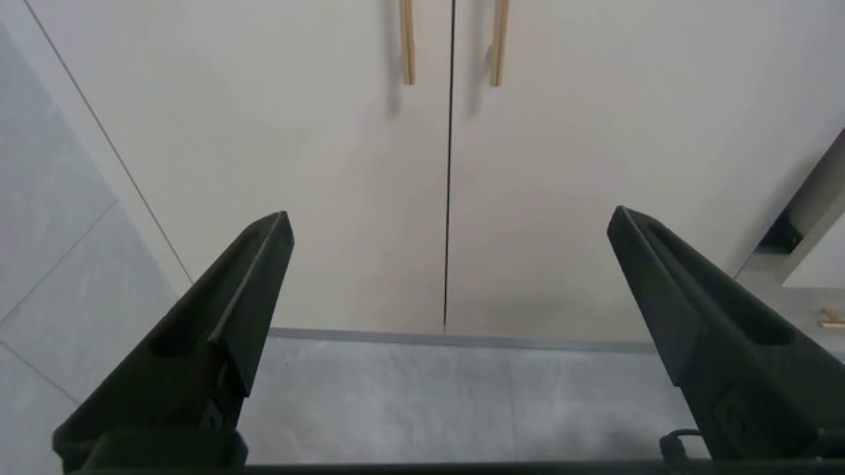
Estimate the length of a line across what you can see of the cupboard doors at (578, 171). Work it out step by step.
True span ~ 36.7 cm
Opposite edges: (452, 171), (810, 171)
Span in pixels = 810 - 452 = 358 px
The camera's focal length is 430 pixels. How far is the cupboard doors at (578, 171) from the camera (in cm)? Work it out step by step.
Depth = focal length * true span / span in pixels = 430 * 36.7 / 358 = 44.1 cm
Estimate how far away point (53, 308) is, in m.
0.461
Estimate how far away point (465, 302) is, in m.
0.607
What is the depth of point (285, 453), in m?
0.665
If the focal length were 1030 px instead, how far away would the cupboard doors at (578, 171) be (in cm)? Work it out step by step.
Depth = focal length * true span / span in pixels = 1030 * 36.7 / 358 = 105.6 cm
